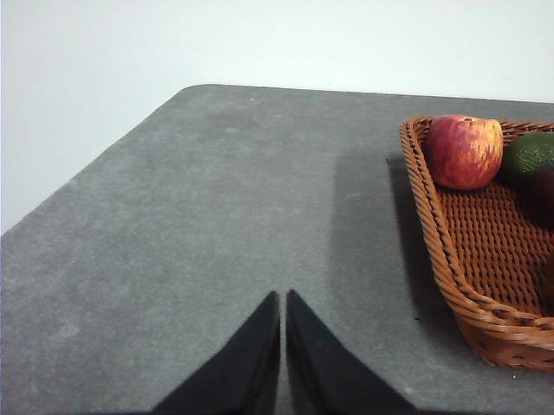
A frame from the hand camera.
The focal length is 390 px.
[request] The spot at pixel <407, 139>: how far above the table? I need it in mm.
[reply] About 59 mm.
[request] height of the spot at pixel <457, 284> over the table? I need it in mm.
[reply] About 57 mm.
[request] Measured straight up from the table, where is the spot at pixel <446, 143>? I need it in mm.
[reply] About 60 mm.
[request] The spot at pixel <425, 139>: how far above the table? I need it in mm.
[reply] About 48 mm.
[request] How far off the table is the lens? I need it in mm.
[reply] About 205 mm.
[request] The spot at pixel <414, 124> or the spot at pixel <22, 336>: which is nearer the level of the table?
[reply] The spot at pixel <22, 336>.
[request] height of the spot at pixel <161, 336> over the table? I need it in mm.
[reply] About 0 mm.
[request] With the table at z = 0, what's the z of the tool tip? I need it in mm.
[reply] About 113 mm.
